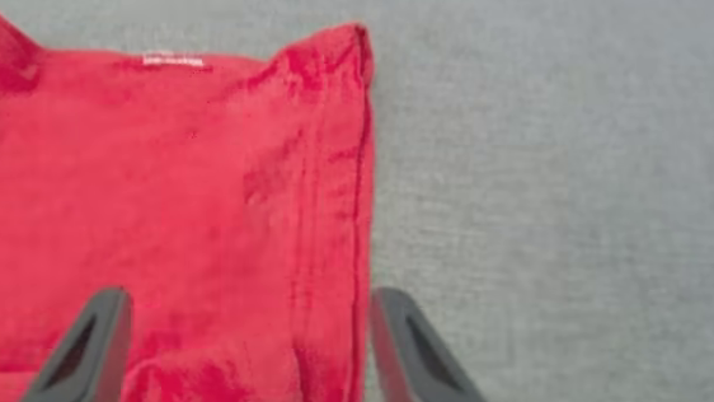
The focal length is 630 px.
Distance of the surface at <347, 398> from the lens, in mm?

158 millimetres from the camera.

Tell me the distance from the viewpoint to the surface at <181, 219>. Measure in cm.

About 19.8 centimetres.

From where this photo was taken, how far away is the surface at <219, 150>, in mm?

It's roughly 220 millimetres from the lens.

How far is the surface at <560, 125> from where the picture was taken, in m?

It's 0.242 metres away.

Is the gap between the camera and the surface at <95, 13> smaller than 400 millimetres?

yes

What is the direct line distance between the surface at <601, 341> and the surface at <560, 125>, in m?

roughly 0.089 metres

